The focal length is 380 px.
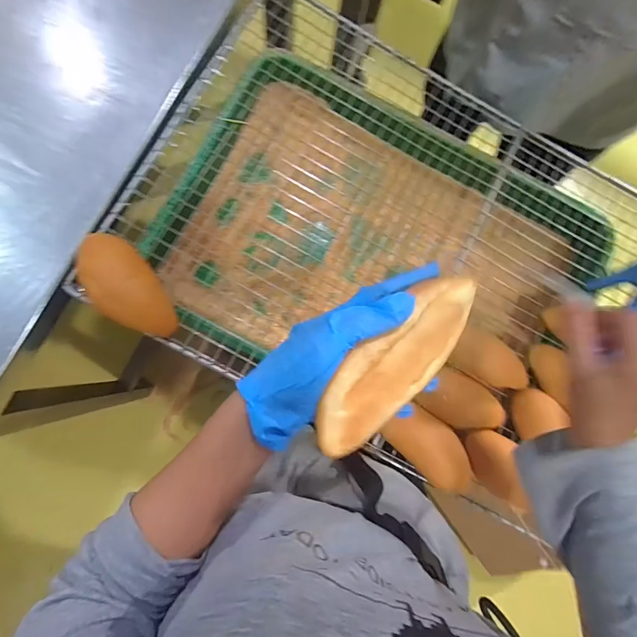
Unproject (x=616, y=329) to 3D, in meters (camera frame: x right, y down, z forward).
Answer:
(0.215, 0.008, 0.276)

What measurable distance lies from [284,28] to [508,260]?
0.477 meters

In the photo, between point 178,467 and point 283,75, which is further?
point 283,75

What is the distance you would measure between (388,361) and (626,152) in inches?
63.13

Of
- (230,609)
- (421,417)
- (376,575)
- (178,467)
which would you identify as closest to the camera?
(230,609)

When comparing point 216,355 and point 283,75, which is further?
point 283,75

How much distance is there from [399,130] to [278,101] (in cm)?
21.3

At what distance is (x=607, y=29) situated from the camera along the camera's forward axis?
52.6 cm

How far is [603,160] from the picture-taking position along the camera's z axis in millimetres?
1417

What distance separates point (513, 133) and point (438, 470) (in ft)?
1.641

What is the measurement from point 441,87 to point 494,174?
15.2 cm

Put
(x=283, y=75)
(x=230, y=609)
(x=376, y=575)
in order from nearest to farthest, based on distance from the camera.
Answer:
1. (x=230, y=609)
2. (x=376, y=575)
3. (x=283, y=75)

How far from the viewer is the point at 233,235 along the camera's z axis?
57.7cm

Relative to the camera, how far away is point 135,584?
257 mm

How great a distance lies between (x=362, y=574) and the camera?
0.236 m

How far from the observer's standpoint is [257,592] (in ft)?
0.617

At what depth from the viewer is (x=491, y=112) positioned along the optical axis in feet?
1.912

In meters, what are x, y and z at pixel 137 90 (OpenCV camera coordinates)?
(-0.340, -0.428, 0.716)

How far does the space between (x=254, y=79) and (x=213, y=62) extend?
5.7 centimetres

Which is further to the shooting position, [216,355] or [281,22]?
[281,22]

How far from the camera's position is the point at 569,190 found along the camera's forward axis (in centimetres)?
58.1

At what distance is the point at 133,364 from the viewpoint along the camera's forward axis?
1.068 m

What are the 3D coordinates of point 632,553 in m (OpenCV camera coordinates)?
(0.228, 0.171, 0.278)
